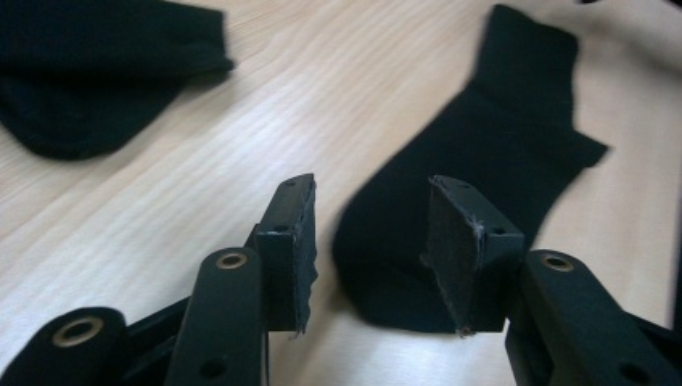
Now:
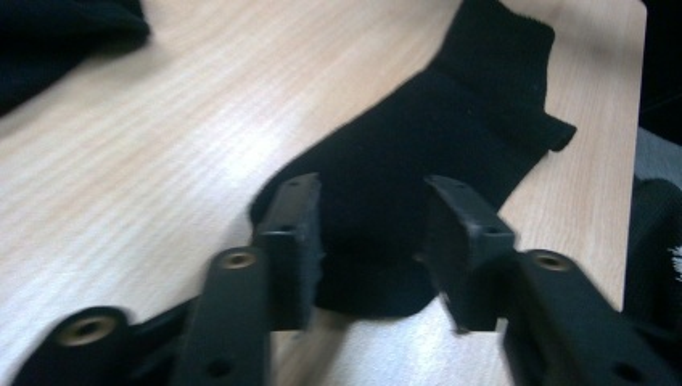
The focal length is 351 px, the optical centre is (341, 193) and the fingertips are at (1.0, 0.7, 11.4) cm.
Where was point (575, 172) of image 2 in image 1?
[620, 204]
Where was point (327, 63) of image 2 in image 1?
[389, 93]
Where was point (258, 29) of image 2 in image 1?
[326, 59]
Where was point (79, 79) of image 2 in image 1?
[175, 112]
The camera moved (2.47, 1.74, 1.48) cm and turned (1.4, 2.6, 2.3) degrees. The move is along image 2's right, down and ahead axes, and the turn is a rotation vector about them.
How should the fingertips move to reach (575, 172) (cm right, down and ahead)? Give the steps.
Match in image 1: (620, 204)
Lens distortion: small
Corrected for the turn = (620, 204) rotated by (-1.4, -2.6, -2.3) degrees = (595, 202)
Shift in y = 202 − 172 = 30 px
Pixels from centre = 202 − 193 = 9 px
Depth = (focal length × move down − pixels from centre × move ahead) ÷ shift = (351 × 1.74 − 9 × 1.48) ÷ 30 = (610.74 − 13.32) ÷ 30 = 597.42 ÷ 30 = 19.9 cm
Right of the camera = (x − centre x) × depth ÷ focal length = (575 − 341) × 19.9 ÷ 351 = 13.3 cm
Down from the camera = (y − centre y) × depth ÷ focal length = (172 − 193) × 19.9 ÷ 351 = -1.2 cm
From the fingertips = (right, down, depth) − fingertips = (13.3, -1.2, 19.9) − (1.0, 0.7, 11.4) = (12.3, -1.9, 8.5) cm
Would closing now pinch that exact spot? no
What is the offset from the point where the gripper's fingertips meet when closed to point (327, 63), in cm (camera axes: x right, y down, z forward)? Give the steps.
Match in image 1: (389, 93)
Lens distortion: small
Corrected for the turn = (389, 93) rotated by (-1.4, -2.6, -2.3) degrees = (369, 101)
Shift in x = 369 − 327 = 42 px
Pixels from centre = 369 − 341 = 28 px
Depth = (focal length × move right − pixels from centre × move ahead) ÷ shift = (351 × 2.47 − 28 × 1.48) ÷ 42 = (866.97 − 41.44) ÷ 42 = 825.53 ÷ 42 = 19.7 cm
Right of the camera = (x − centre x) × depth ÷ focal length = (327 − 341) × 19.7 ÷ 351 = -0.8 cm
Down from the camera = (y − centre y) × depth ÷ focal length = (63 − 193) × 19.7 ÷ 351 = -7.3 cm
From the fingertips = (right, down, depth) − fingertips = (-0.8, -7.3, 19.7) − (1.0, 0.7, 11.4) = (-1.8, -8.0, 8.3) cm
Would closing now pinch that exact spot? no
